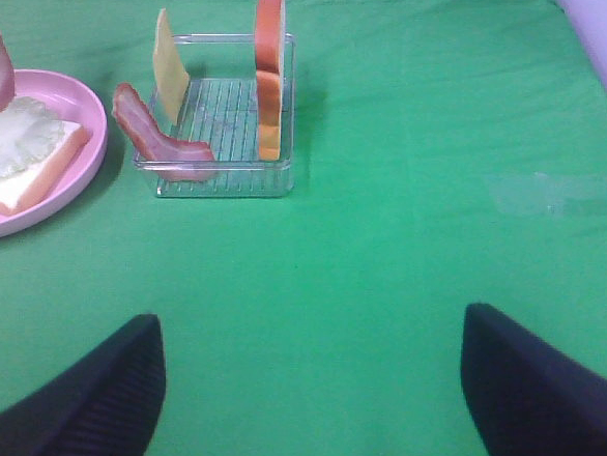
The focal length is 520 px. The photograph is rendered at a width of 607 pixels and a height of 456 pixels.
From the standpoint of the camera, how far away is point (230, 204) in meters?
0.46

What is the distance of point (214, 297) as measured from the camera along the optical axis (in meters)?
0.40

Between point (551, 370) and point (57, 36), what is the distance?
2.214ft

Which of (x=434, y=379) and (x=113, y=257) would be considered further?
(x=113, y=257)

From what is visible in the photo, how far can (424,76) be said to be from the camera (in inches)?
22.40

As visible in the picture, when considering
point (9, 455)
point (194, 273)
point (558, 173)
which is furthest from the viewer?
point (558, 173)

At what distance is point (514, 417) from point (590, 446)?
0.98 inches

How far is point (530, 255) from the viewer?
16.65 inches

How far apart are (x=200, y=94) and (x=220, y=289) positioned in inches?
9.59

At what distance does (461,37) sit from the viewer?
0.61 metres

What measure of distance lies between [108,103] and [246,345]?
1.044 ft

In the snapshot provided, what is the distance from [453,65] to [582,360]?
1.139 feet

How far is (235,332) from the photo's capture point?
38.5 centimetres

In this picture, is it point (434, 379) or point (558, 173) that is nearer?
point (434, 379)

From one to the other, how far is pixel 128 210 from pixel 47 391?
1.276 feet

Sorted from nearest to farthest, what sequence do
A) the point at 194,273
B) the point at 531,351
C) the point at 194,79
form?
the point at 531,351 → the point at 194,273 → the point at 194,79

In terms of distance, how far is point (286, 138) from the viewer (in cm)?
49.7

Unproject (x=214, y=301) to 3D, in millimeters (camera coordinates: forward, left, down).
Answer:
(401, 68, 56)

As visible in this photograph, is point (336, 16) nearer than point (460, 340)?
No

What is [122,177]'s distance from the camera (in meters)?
0.48

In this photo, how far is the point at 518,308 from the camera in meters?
0.39

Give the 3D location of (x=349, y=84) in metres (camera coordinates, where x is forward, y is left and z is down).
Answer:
(0.561, -0.050, -0.157)

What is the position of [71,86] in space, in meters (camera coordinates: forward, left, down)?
(0.517, 0.231, -0.141)
